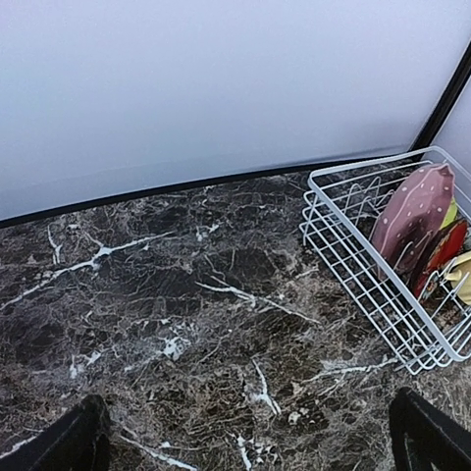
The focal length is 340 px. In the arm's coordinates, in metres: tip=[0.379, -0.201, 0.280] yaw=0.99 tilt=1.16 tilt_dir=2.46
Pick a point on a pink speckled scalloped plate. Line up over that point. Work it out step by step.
Pink speckled scalloped plate: at (411, 220)
Spot straight below the gripper: (190, 463)
Error right in the picture ≈ 0.276 m
Error up in the picture ≈ 0.291 m
Picture right, in the arm's axes = (cos(yaw), sin(yaw)) = (cos(0.99), sin(0.99)) = (0.549, 0.836)
Picture up, in the arm's axes = (-sin(yaw), cos(yaw)) = (-0.836, 0.549)
Move = error right × picture right + error up × picture up = 0.276 × (0.549, 0.836) + 0.291 × (-0.836, 0.549) = (-0.092, 0.390) m
Target = tip + move = (0.379, -0.201) + (-0.092, 0.390) = (0.287, 0.189) m
Length of the move = √((-0.092)² + 0.390²) = 0.401 m
Lined up to begin with (within 0.02 m)? 0.401 ≥ 0.02, so no
